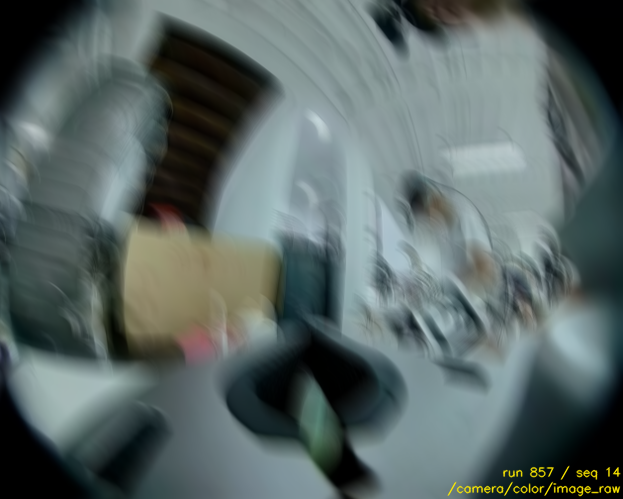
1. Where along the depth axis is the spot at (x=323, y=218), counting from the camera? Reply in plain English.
Along the camera's viewing axis, the spot at (x=323, y=218) is 5.22 m out.
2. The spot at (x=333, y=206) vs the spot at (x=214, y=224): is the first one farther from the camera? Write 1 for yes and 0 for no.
1
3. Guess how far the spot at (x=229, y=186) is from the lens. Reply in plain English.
The spot at (x=229, y=186) has a depth from the camera of 1.46 m.
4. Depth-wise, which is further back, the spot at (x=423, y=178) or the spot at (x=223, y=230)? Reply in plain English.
When the spot at (x=423, y=178) and the spot at (x=223, y=230) are compared by camera distance, the farther is the spot at (x=423, y=178).
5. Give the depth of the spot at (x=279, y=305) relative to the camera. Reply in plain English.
In camera coordinates, the spot at (x=279, y=305) has a depth of 1.00 m.
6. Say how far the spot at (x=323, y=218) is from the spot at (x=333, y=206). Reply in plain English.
The Euclidean distance from the spot at (x=323, y=218) to the spot at (x=333, y=206) measures 0.55 m.
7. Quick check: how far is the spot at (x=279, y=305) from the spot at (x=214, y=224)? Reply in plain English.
Taking depth into account, the spot at (x=279, y=305) and the spot at (x=214, y=224) are 1.33 m apart.
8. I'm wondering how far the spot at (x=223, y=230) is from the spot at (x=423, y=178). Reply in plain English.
The direct distance between the spot at (x=423, y=178) and the spot at (x=223, y=230) works out to 3.19 m.
